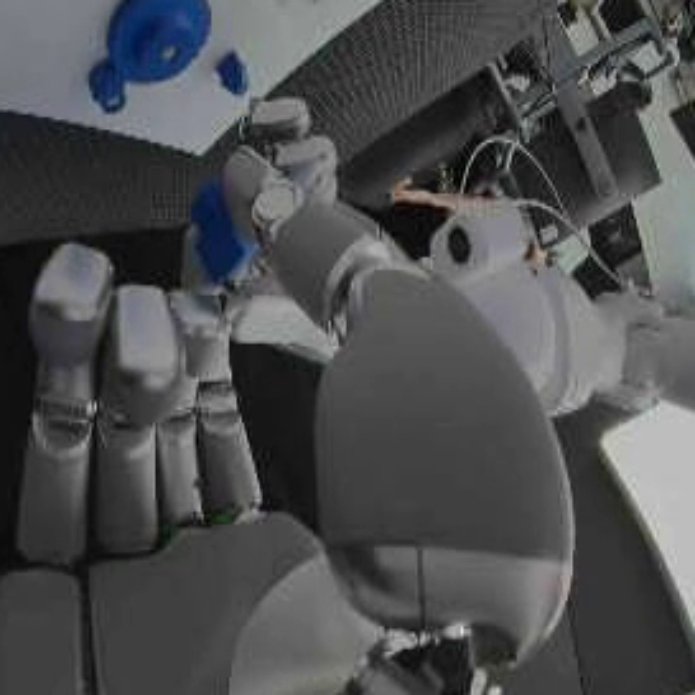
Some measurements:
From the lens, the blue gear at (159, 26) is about 12 centimeters away.
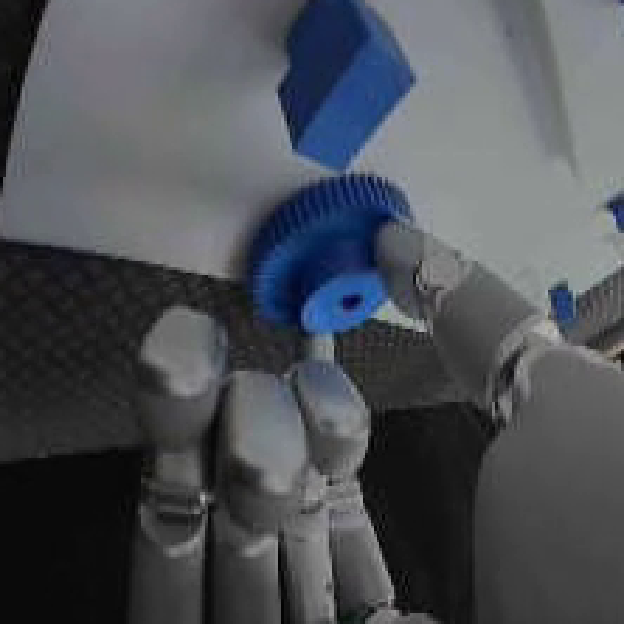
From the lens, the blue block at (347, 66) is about 6 centimeters away.
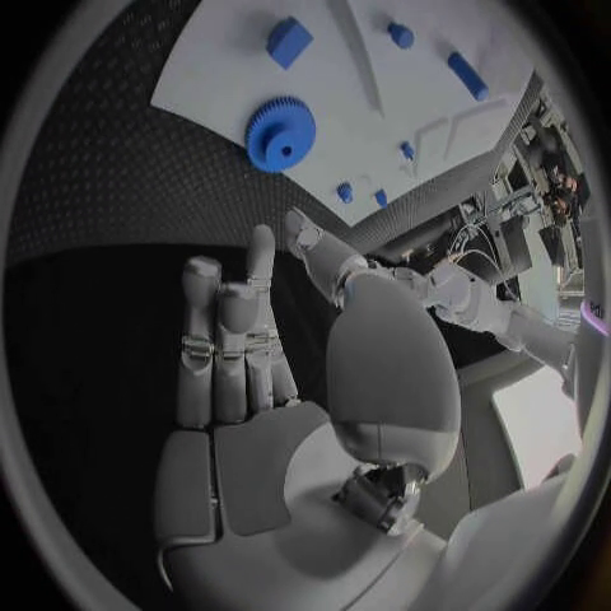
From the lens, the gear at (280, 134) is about 10 centimeters away.
